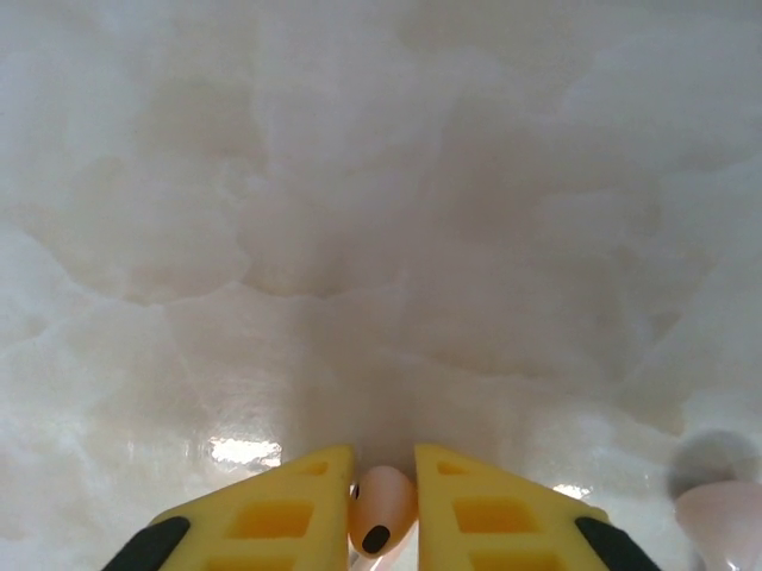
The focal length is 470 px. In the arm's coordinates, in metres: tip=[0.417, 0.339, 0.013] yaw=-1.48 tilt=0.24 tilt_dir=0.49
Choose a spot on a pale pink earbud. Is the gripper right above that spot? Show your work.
Pale pink earbud: pixel (385, 500)
Spot straight below the gripper: (384, 467)
Error right in the image ≈ 0.001 m
Error up in the image ≈ -0.003 m
Image right, in the arm's axes = (cos(yaw), sin(yaw)) = (cos(-1.48), sin(-1.48)) = (0.091, -0.996)
Image up, in the arm's axes = (-sin(yaw), cos(yaw)) = (0.996, 0.091)
Move = error right × image right + error up × image up = 0.001 × (0.091, -0.996) + (-0.003) × (0.996, 0.091) = (-0.003, -0.001) m
Goal = tip + move = (0.417, 0.339) + (-0.003, -0.001) = (0.414, 0.338) m
Distance to move = √((-0.003)² + (-0.001)²) = 0.003 m
Lined up (within 0.02 m)? 0.003 < 0.02, so yes
